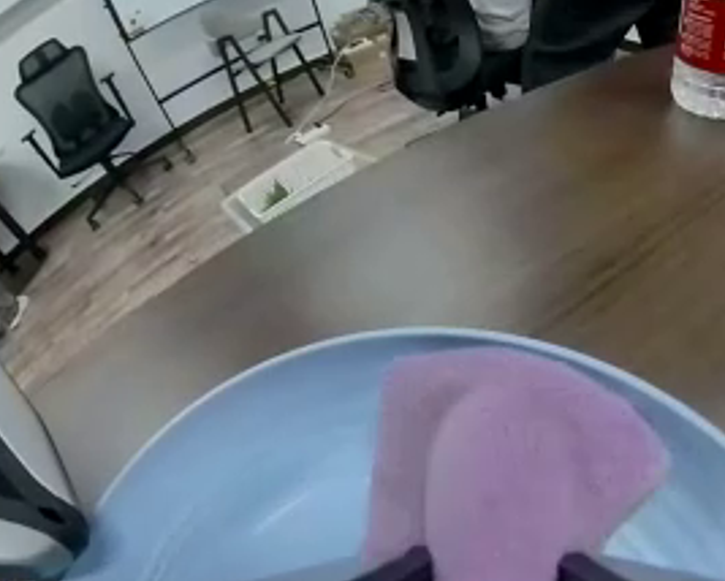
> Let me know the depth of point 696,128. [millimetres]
221 mm
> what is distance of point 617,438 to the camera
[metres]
0.086 m
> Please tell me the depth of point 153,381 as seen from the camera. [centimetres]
22.6 cm
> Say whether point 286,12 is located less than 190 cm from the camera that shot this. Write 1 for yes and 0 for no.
0
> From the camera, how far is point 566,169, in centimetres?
22.9 cm
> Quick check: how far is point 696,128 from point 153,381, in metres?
0.382 m
